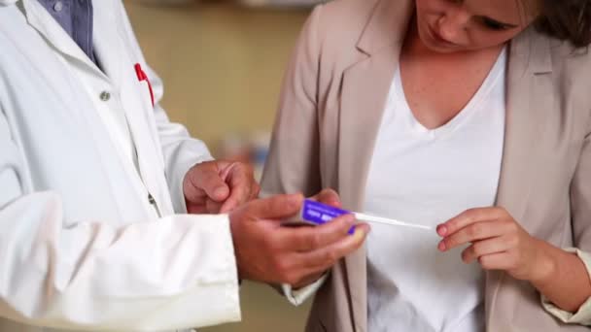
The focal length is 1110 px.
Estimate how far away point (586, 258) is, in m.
1.587
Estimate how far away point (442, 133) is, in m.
1.638
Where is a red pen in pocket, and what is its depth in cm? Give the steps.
Pixel: (144, 78)
Edges: (136, 63), (154, 105)
Size in the image = √((154 − 136)² + (105 − 63)²) = 46 px
Physical size ≈ 6.7 cm
Distance = focal length × physical size / size in the image = 1110 × 6.7 / 46 = 161.7 cm
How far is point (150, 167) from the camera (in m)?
1.551
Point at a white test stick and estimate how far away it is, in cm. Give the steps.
Pixel: (388, 221)
Edges: (353, 214), (432, 229)
Size in the image = √((432 − 353)² + (229 − 214)²) = 80 px
Physical size ≈ 10.4 cm
Distance = focal length × physical size / size in the image = 1110 × 10.4 / 80 = 144.3 cm
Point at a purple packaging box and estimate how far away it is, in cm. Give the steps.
Pixel: (321, 214)
Edges: (301, 210), (354, 226)
Size in the image = √((354 − 301)² + (226 − 210)²) = 55 px
Physical size ≈ 6.6 cm
Distance = focal length × physical size / size in the image = 1110 × 6.6 / 55 = 133.2 cm
